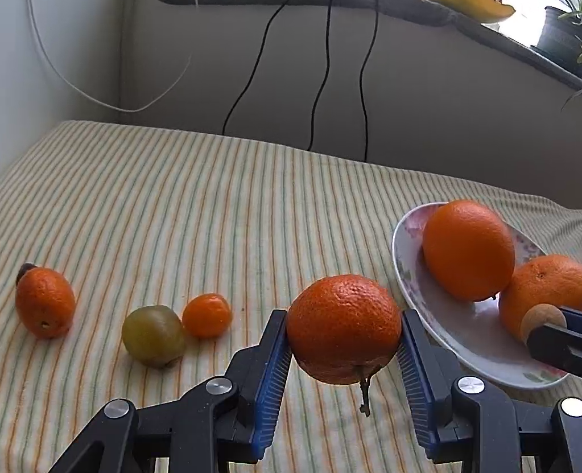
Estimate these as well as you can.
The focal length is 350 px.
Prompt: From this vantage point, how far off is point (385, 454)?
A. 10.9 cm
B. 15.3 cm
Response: B. 15.3 cm

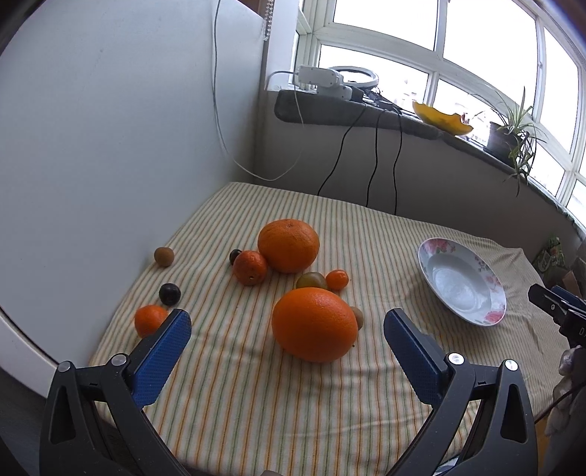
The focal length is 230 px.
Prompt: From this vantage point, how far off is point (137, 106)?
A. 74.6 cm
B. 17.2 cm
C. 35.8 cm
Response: B. 17.2 cm

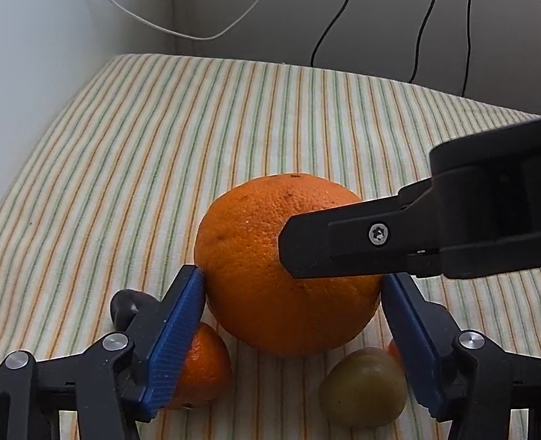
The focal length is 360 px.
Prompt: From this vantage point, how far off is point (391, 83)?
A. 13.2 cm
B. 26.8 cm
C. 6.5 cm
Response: B. 26.8 cm

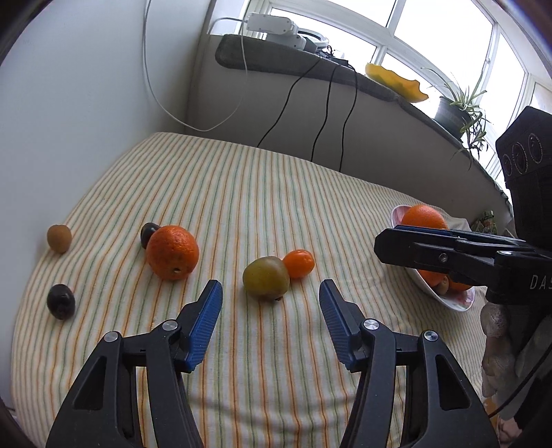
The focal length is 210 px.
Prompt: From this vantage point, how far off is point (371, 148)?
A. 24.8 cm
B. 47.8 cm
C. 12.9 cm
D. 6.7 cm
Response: B. 47.8 cm

